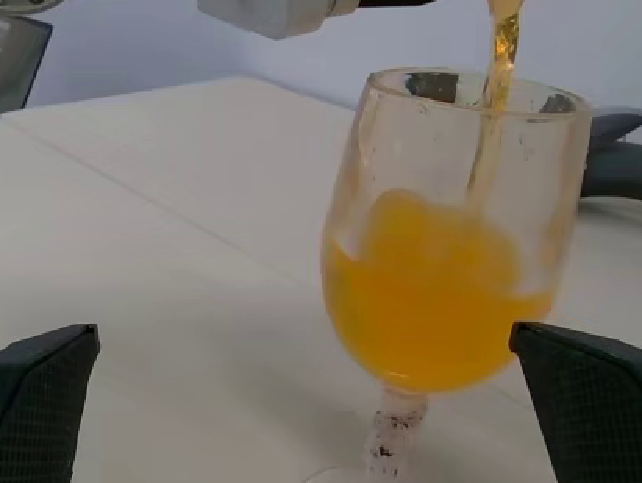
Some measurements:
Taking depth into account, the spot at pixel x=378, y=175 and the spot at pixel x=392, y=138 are 11 millimetres apart.
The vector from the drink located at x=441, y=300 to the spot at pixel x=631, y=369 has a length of 86 millimetres.
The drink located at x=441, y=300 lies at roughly 164 millimetres from the camera.
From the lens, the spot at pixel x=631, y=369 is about 79 millimetres away.
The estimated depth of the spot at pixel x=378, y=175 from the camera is 163 millimetres.
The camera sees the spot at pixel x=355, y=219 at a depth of 170 millimetres.
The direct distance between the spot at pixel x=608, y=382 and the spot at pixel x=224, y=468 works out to 216 millimetres.
